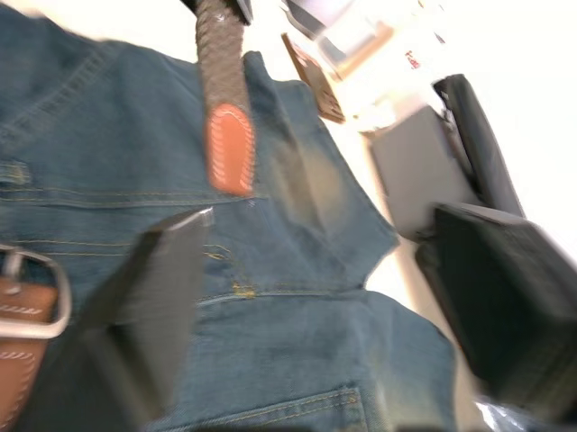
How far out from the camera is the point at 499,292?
68mm

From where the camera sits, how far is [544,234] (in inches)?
2.68

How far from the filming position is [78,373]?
4.8 centimetres

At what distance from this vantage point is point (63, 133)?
7.74 inches

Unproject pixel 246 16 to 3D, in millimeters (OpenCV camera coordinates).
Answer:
(-20, -89, 159)

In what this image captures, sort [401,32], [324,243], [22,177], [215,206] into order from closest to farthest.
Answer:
[22,177] → [215,206] → [324,243] → [401,32]

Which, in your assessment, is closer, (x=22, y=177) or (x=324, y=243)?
(x=22, y=177)

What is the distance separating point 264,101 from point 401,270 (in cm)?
28.2

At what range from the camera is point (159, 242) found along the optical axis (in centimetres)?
7.1

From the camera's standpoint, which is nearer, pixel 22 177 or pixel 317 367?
pixel 22 177

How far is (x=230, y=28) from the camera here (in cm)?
15.4

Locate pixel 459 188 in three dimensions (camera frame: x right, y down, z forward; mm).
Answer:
(237, -35, 498)

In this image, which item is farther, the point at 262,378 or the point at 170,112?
the point at 170,112

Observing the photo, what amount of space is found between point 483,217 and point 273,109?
349 mm

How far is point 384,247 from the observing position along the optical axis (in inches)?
17.47

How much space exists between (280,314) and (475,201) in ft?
1.162

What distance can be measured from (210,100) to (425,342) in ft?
1.193

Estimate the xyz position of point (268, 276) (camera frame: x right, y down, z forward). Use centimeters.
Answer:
(-1.7, 4.7, 26.4)

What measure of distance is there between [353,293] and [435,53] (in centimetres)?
41.9

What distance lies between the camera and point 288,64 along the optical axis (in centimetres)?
56.7

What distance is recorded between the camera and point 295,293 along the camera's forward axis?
0.274 metres

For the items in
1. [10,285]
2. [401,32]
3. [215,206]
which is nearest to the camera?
[10,285]

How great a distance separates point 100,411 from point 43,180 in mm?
166
